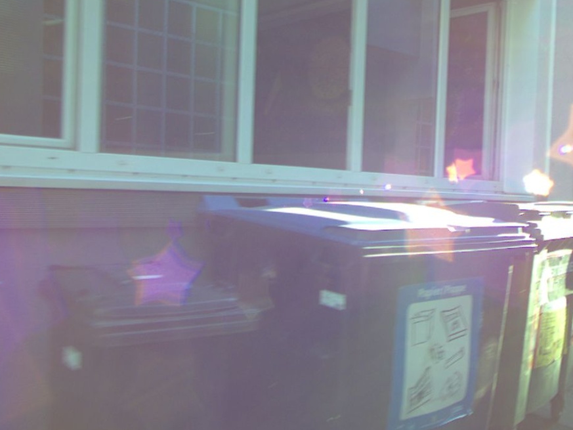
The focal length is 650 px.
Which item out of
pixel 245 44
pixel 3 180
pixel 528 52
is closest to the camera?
pixel 3 180

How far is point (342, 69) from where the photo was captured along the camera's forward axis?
594 inches

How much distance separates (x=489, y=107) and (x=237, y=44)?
276 cm

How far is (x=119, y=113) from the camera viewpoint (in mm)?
3055

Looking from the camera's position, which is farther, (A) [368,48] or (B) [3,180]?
(A) [368,48]

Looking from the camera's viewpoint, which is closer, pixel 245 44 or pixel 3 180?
pixel 3 180

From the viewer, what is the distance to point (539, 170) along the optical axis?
17.6 feet

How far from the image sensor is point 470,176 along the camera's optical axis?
508 cm

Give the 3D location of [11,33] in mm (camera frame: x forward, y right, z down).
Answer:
(2706, -1168, -744)

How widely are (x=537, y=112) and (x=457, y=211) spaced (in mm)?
2361

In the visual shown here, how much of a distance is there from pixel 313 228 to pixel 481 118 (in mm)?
3616

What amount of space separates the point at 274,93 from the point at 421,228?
522 cm

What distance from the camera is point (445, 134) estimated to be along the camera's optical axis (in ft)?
15.8

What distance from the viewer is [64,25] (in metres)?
2.86

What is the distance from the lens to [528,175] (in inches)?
211

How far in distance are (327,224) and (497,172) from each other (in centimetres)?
352

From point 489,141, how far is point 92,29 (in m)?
3.67

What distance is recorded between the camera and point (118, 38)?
362 centimetres

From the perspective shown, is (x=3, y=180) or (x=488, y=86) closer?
(x=3, y=180)

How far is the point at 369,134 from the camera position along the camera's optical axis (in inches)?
164

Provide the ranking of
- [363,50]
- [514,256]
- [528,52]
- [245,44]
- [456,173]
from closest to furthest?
[514,256] < [245,44] < [363,50] < [528,52] < [456,173]

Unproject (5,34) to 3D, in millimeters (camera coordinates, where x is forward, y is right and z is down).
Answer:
(2622, -1158, -715)

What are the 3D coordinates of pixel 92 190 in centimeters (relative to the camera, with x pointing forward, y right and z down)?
(264, -80, -10)
